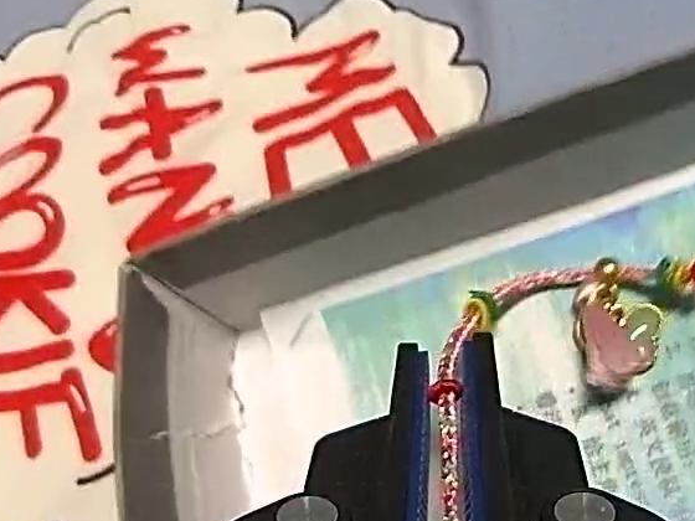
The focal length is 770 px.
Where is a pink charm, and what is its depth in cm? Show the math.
Pixel: (617, 335)
Opposite edges: (605, 392), (619, 302)
Apparent size = √((619 - 605)² + (392 - 302)²) = 91 px
Real size ≈ 1.7 cm
Depth = focal length · real size / apparent size = 770 · 1.7 / 91 = 14.4 cm
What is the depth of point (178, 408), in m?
0.121
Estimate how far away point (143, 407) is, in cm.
11.3
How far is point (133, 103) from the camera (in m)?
0.183
